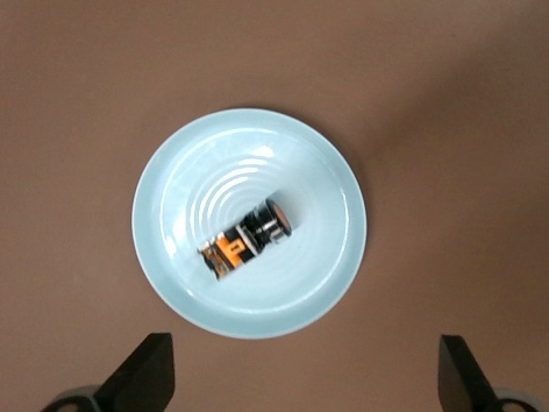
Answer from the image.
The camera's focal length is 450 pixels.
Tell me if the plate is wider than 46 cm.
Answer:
no
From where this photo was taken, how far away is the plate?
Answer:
36.0 cm
